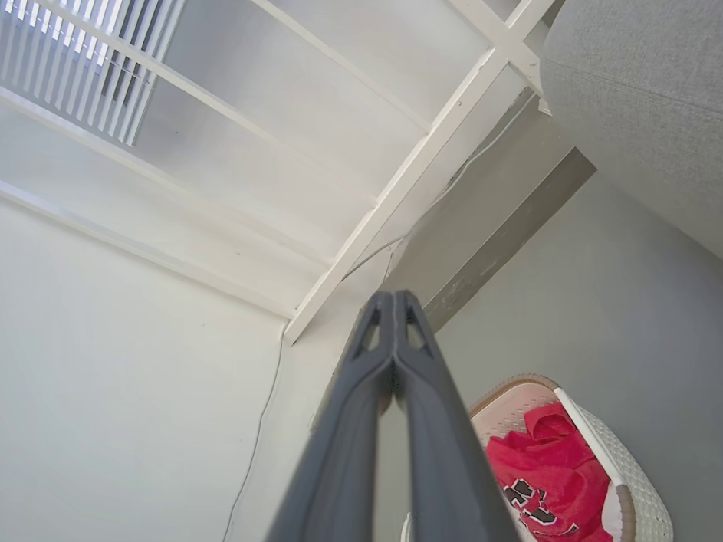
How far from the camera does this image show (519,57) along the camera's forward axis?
2.290 feet

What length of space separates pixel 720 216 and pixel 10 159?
1.202 meters

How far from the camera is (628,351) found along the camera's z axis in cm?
48.9

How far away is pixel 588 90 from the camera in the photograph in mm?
329

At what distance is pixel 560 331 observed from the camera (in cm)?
59.7

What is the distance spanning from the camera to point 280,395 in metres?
1.042

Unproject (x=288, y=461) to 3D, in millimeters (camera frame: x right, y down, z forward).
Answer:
(-195, 516, 1022)

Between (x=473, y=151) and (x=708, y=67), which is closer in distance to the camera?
(x=708, y=67)

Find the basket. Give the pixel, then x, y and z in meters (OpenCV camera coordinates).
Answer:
[636,495], at (0.245, 0.201, 0.314)

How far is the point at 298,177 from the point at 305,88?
0.760ft

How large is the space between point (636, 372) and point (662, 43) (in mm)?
400

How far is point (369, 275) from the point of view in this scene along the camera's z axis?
119.2cm

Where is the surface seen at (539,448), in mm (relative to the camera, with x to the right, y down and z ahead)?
(215, 215, 439)

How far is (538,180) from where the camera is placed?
2.287 ft

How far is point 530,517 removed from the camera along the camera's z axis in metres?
0.419

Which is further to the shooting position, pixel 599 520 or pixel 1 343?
pixel 1 343

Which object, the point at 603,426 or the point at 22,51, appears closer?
the point at 603,426

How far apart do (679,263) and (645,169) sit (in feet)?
0.919
